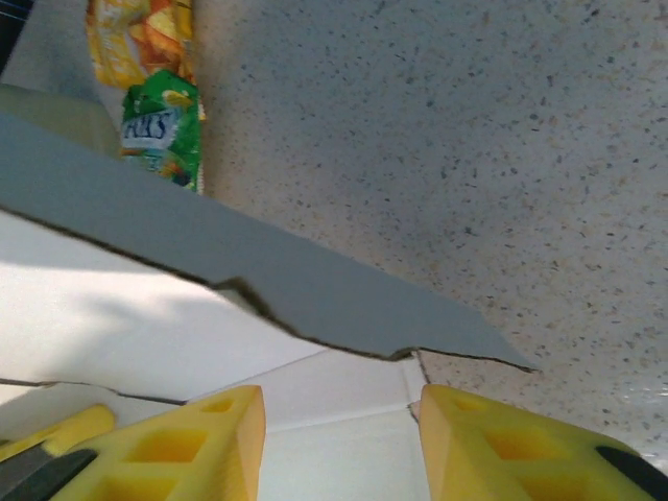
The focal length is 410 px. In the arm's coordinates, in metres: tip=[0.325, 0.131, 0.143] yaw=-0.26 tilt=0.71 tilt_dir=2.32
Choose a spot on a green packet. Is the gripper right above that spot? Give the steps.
Green packet: at (161, 133)
Spot straight below the gripper: (501, 301)
Error right in the picture ≈ -0.229 m
Error up in the picture ≈ 0.103 m
Picture right, in the arm's axes = (cos(yaw), sin(yaw)) = (cos(-0.26), sin(-0.26)) = (0.966, -0.257)
Picture up, in the arm's axes = (-sin(yaw), cos(yaw)) = (0.257, 0.966)
Move = error right · picture right + error up · picture up = -0.229 · (0.966, -0.257) + 0.103 · (0.257, 0.966) = (-0.195, 0.158) m
Target = tip + move = (0.325, 0.131) + (-0.195, 0.158) = (0.130, 0.289) m
Distance to move = √((-0.195)² + 0.158²) = 0.251 m
Lined up (within 0.02 m)? 0.251 ≥ 0.02, so no
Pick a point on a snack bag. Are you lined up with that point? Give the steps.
Snack bag: at (138, 37)
Spot straight below the gripper: (501, 301)
Error right in the picture ≈ -0.246 m
Error up in the picture ≈ 0.173 m
Picture right, in the arm's axes = (cos(yaw), sin(yaw)) = (cos(-0.26), sin(-0.26)) = (0.966, -0.257)
Picture up, in the arm's axes = (-sin(yaw), cos(yaw)) = (0.257, 0.966)
Move = error right · picture right + error up · picture up = -0.246 · (0.966, -0.257) + 0.173 · (0.257, 0.966) = (-0.193, 0.230) m
Target = tip + move = (0.325, 0.131) + (-0.193, 0.230) = (0.132, 0.361) m
Distance to move = √((-0.193)² + 0.230²) = 0.300 m
Lined up (within 0.02 m)? 0.300 ≥ 0.02, so no
